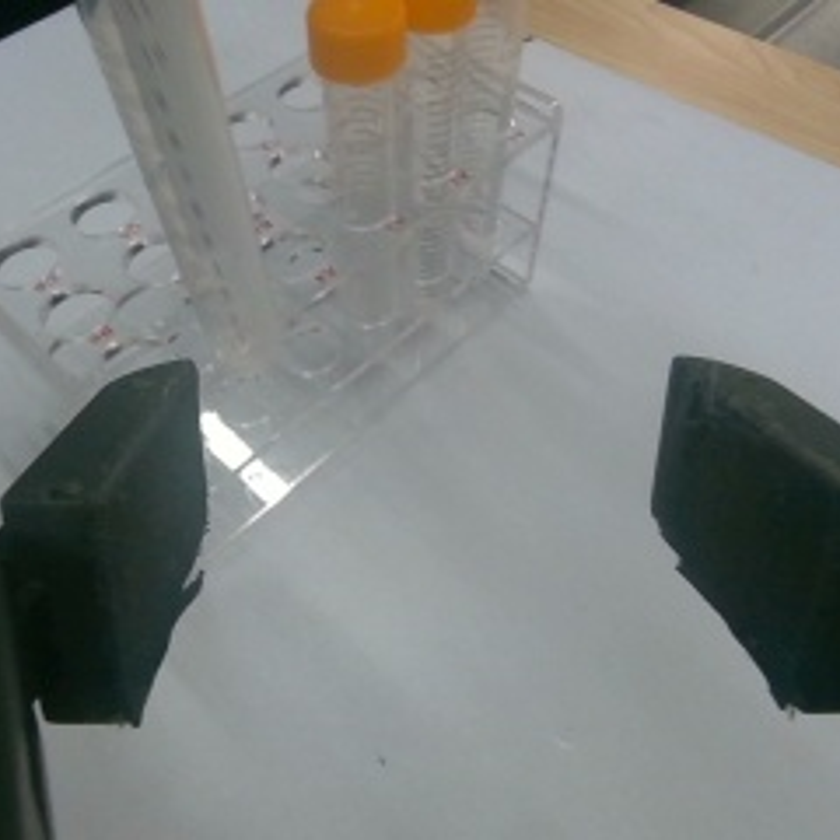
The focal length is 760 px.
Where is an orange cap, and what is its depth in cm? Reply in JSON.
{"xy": [358, 57], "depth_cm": 15.2}
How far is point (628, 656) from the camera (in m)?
0.198
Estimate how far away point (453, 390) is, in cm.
24.8
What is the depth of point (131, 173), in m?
0.207
